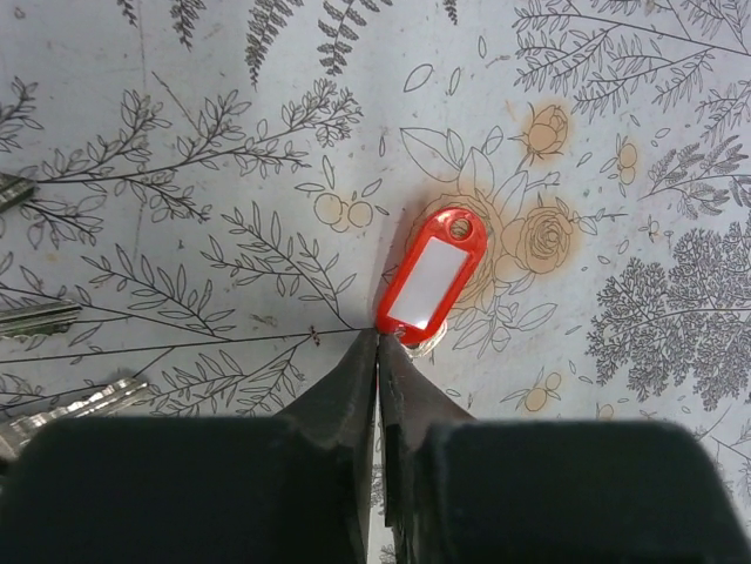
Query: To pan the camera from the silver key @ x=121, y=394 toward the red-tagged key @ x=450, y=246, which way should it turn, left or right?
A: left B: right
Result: B: right
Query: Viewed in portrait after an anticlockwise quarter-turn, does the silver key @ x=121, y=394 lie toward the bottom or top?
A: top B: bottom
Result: B: bottom
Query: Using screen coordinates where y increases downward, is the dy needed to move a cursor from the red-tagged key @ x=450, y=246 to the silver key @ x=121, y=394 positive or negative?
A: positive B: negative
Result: A: positive
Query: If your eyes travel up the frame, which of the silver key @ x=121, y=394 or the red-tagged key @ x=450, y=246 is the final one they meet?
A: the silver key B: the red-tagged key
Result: B: the red-tagged key
